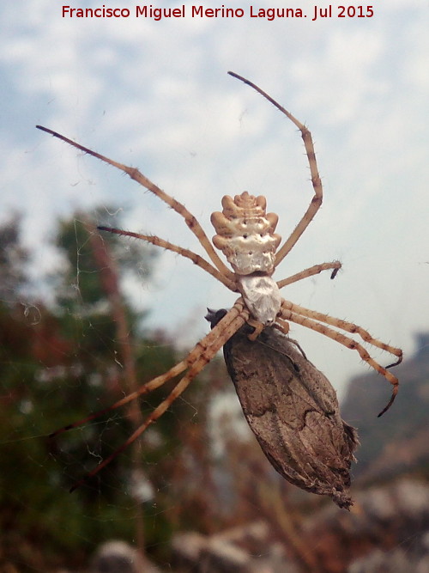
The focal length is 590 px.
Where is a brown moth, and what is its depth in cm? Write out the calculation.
Pixel: (292, 411)
Edge pixels: (223, 309), (350, 505)
Apparent size = √((350 − 223)² + (505 − 309)²) = 234 px
Actual size ≈ 3.7 cm
Depth = focal length × actual size / apparent size = 590 × 3.7 / 234 = 9.3 cm
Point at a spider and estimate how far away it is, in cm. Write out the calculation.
Pixel: (246, 281)
Edge pixels: (75, 487), (287, 112)
Apparent size = √((287 − 75)² + (487 − 112)²) = 431 px
Actual size ≈ 7.6 cm
Depth = focal length × actual size / apparent size = 590 × 7.6 / 431 = 10.4 cm
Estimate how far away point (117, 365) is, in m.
0.129
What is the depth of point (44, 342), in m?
0.123
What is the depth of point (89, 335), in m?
0.127
